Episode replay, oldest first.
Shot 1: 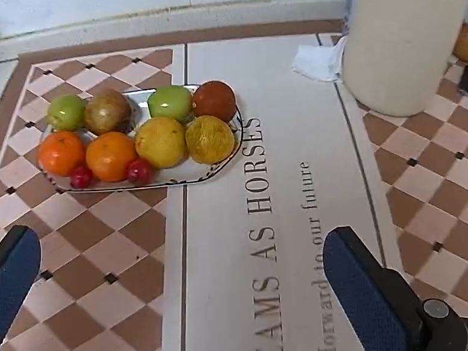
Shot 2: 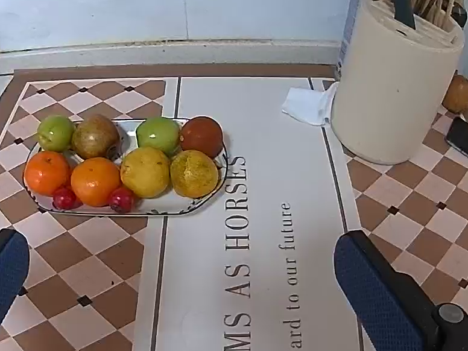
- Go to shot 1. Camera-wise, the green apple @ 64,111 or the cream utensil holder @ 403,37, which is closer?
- the cream utensil holder
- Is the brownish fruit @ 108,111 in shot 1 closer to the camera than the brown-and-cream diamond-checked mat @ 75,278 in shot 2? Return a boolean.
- false
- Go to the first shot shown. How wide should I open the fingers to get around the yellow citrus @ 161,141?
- about 5.8 centimetres
